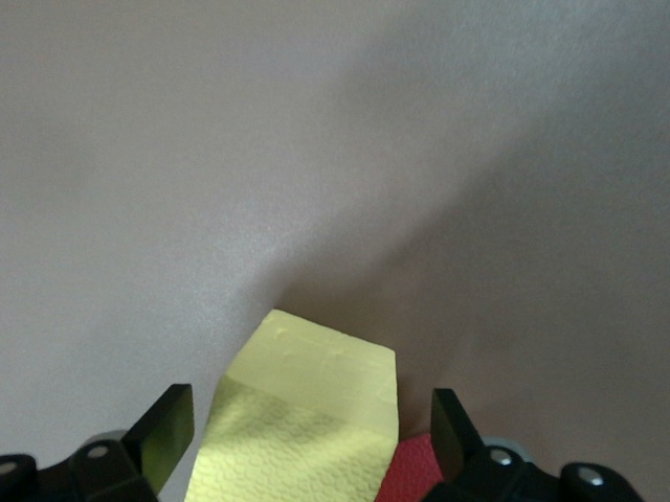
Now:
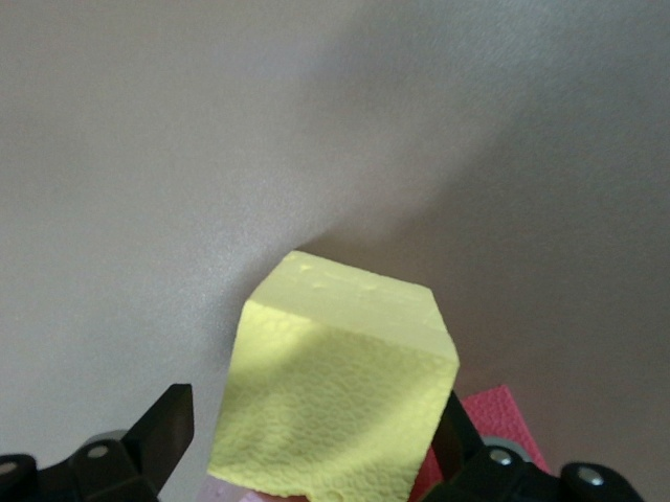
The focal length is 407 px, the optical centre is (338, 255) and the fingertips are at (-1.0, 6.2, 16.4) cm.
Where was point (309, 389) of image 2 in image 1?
[271, 452]
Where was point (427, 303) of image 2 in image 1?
[387, 369]
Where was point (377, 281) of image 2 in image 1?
[345, 344]
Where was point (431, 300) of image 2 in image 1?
[392, 365]
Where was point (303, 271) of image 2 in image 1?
[278, 336]
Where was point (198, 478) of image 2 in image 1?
out of view
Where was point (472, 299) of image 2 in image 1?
[432, 360]
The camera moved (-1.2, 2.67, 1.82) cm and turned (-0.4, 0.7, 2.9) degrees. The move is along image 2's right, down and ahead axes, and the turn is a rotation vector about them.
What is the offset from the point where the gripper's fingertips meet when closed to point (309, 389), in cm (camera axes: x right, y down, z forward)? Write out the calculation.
Match in image 1: (271, 452)
Lens distortion: small
Corrected for the turn = (271, 452) rotated by (0.4, -0.7, -2.9) degrees = (276, 452)
Disparity in y = 452 − 389 = 63 px
Pixels from centre = 452 − 255 = 197 px
Depth = (focal length × move down − pixels from centre × move ahead) ÷ disparity = (407 × 2.67 − 197 × 1.82) ÷ 63 = (1086.69 − 358.54) ÷ 63 = 728.15 ÷ 63 = 11.6 cm
Right of the camera = (x − centre x) × depth ÷ focal length = (309 − 338) × 11.6 ÷ 407 = -0.8 cm
Down from the camera = (y − centre y) × depth ÷ focal length = (389 − 255) × 11.6 ÷ 407 = 3.8 cm
From the fingertips = (right, down, depth) − fingertips = (-0.8, 3.8, 11.6) − (-1.0, 6.2, 16.4) = (0.2, -2.4, -4.8) cm
Is that point where the fingertips would close? no
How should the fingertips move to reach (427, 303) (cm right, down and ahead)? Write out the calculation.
Match in image 1: (387, 369)
Lens distortion: small
Corrected for the turn = (387, 369) rotated by (0.4, -0.7, -2.9) degrees = (387, 363)
Disparity in y = 363 − 303 = 60 px
Pixels from centre = 363 − 255 = 108 px
Depth = (focal length × move down − pixels from centre × move ahead) ÷ disparity = (407 × 2.67 − 108 × 1.82) ÷ 60 = (1086.69 − 196.56) ÷ 60 = 890.13 ÷ 60 = 14.8 cm
Right of the camera = (x − centre x) × depth ÷ focal length = (427 − 338) × 14.8 ÷ 407 = 3.2 cm
Down from the camera = (y − centre y) × depth ÷ focal length = (303 − 255) × 14.8 ÷ 407 = 1.7 cm
From the fingertips = (right, down, depth) − fingertips = (3.2, 1.7, 14.8) − (-1.0, 6.2, 16.4) = (4.2, -4.5, -1.6) cm
Is that point where the fingertips would close? no
